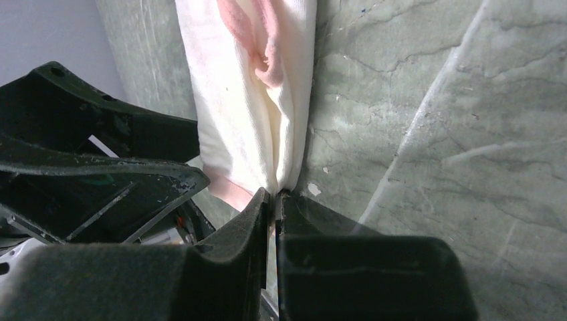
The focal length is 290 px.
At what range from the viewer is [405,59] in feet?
0.25

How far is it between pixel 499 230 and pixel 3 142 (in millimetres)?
200

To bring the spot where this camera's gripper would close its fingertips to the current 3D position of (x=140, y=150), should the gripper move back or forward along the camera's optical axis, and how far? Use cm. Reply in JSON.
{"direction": "forward", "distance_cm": 4.9}

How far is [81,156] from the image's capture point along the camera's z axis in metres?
0.15

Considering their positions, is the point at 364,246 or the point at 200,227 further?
the point at 200,227

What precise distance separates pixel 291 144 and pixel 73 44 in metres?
0.60

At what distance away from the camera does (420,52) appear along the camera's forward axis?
7.2 cm

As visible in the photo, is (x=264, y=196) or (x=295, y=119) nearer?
(x=295, y=119)

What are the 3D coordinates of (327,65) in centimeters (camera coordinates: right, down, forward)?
(1.3, -3.2, 9.9)

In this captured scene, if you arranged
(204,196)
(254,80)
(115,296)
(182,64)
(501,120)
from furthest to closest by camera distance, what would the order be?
1. (204,196)
2. (182,64)
3. (254,80)
4. (501,120)
5. (115,296)

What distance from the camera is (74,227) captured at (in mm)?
160

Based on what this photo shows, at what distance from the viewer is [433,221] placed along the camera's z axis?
3.31 inches

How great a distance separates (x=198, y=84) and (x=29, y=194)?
4.12 inches

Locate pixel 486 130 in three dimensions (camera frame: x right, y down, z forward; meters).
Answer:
(0.045, -0.006, 0.065)

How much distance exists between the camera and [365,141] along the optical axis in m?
0.10

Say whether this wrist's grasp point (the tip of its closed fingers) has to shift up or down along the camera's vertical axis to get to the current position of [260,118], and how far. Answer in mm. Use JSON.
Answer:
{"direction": "up", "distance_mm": 35}

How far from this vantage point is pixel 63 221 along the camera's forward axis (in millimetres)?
157

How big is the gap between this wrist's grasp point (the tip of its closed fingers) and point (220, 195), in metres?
0.05

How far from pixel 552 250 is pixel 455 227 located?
0.068 ft

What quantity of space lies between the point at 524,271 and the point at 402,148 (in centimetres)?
4.1

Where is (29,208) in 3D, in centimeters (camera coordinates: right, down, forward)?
(-13.3, 2.6, 14.7)

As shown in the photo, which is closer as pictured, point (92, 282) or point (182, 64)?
point (92, 282)

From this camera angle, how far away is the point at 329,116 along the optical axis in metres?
0.11

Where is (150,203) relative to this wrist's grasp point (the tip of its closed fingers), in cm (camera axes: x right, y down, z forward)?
(-7.4, 0.7, 1.7)

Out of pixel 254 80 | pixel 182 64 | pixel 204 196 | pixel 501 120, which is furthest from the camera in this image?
pixel 204 196

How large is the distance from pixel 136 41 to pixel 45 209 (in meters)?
0.26

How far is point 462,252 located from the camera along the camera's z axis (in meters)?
0.08
